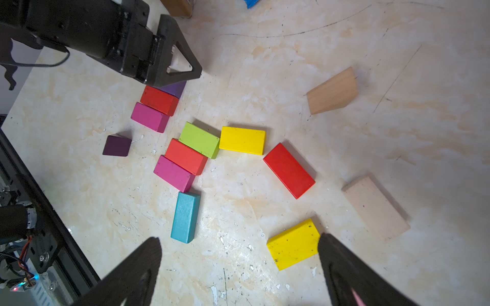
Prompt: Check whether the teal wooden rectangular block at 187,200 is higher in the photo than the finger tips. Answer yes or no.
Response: yes

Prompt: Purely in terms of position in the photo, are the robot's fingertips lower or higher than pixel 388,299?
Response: higher

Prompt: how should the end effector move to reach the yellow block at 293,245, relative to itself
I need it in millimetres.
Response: right: 63 mm, then down: 98 mm, then forward: 69 mm

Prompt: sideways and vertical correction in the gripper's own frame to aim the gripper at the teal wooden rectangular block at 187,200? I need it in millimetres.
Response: left: 73 mm, then down: 83 mm

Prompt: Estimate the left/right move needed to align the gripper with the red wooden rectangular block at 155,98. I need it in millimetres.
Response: left: 136 mm

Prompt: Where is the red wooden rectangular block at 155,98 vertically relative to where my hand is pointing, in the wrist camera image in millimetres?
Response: up: 30 mm

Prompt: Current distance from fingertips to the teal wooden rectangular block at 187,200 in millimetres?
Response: 166 mm

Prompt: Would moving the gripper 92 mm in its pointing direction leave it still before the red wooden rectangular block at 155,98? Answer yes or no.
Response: yes

